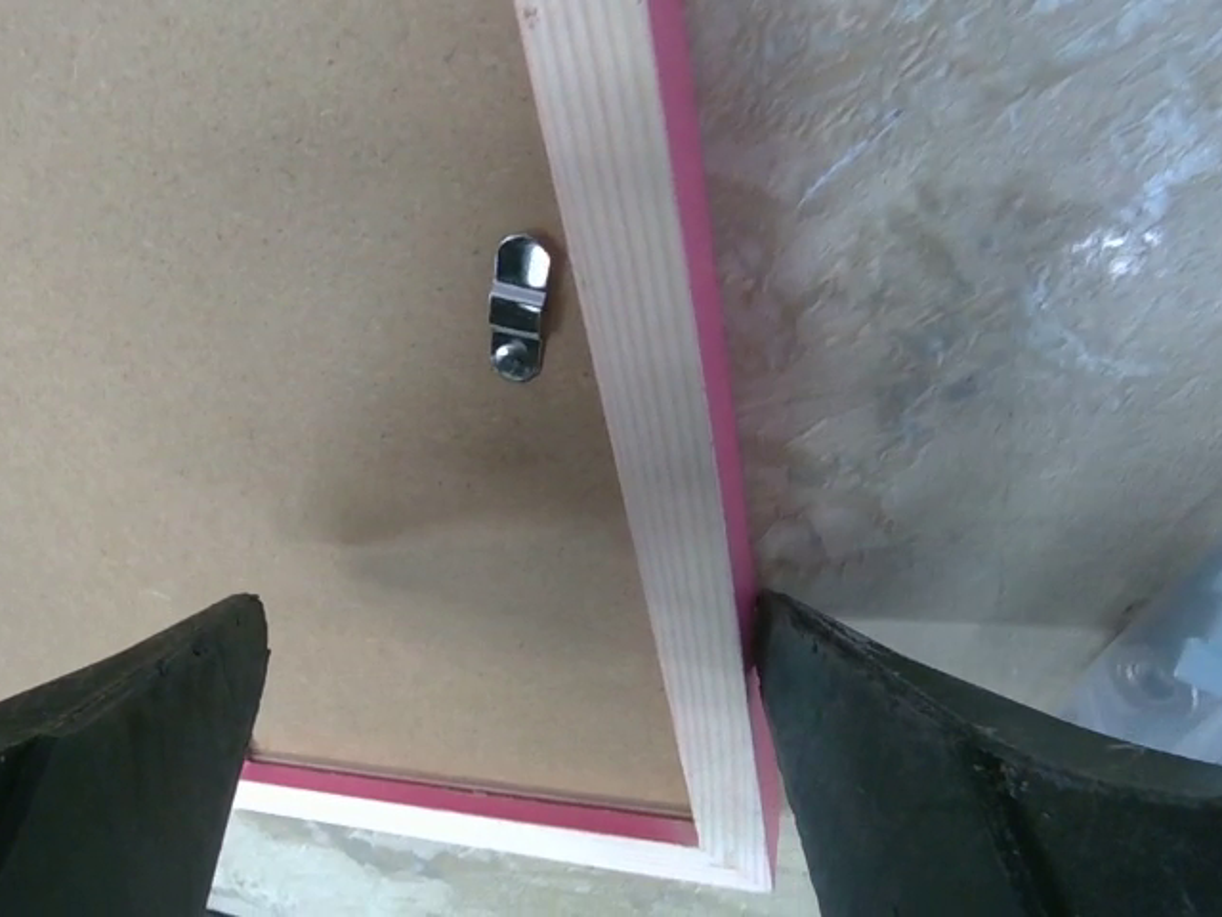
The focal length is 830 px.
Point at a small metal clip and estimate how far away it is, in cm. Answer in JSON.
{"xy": [522, 253], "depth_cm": 12.2}
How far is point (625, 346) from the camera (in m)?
0.116
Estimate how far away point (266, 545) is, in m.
0.177
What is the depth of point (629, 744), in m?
0.178
